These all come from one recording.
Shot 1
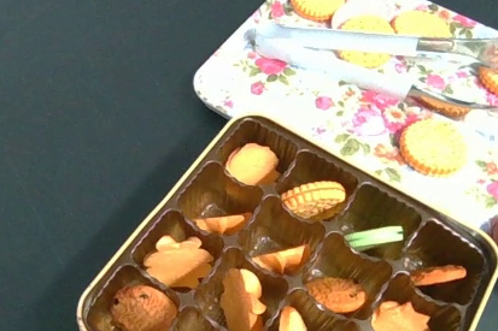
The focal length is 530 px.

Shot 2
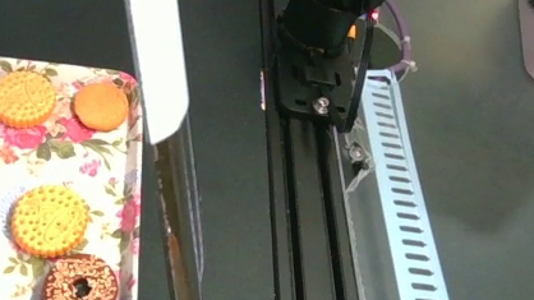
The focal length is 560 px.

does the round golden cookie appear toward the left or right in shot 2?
left
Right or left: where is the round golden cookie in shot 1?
right
